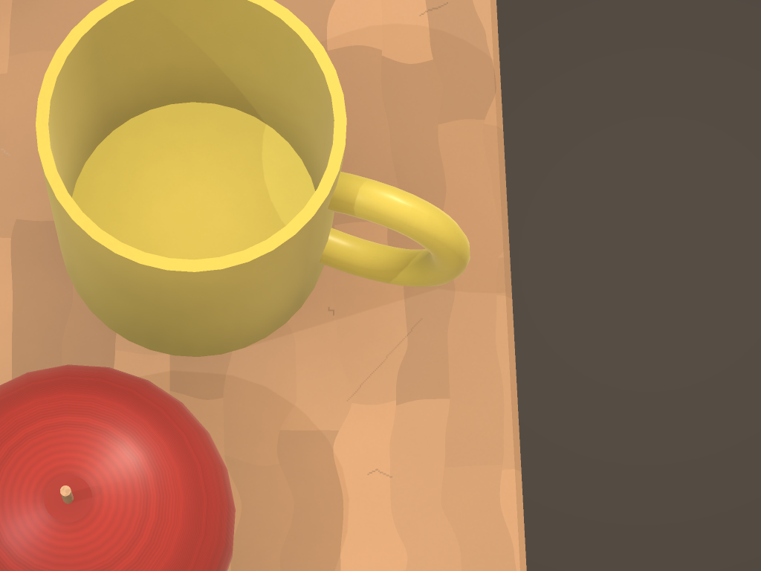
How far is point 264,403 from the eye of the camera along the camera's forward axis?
0.655 m

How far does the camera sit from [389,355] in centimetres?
66.1

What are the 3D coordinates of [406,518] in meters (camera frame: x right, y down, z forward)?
(0.007, 0.062, 0.650)

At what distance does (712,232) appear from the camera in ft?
4.599

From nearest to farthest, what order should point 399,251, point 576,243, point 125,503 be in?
1. point 125,503
2. point 399,251
3. point 576,243

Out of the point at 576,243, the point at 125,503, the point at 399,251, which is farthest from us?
the point at 576,243

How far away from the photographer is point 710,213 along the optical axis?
1.405m

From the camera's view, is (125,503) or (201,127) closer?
(125,503)

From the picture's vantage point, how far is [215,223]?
66.3cm

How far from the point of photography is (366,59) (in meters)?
0.682

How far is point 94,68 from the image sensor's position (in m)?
0.612

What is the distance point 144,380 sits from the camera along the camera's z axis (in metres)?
0.606

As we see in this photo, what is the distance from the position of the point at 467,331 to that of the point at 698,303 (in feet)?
2.437

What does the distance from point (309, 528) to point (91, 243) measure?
0.112 m

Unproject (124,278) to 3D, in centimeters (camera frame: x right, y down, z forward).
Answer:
(-6.2, -0.2, 59.2)

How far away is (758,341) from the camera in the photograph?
4.550ft

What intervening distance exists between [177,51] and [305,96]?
0.122 feet

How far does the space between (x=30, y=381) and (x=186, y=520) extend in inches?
2.05

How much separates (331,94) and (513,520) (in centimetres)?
13.5

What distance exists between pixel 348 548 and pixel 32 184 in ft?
0.432

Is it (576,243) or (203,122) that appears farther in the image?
(576,243)

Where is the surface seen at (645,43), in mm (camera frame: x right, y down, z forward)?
(155, -142, 1429)
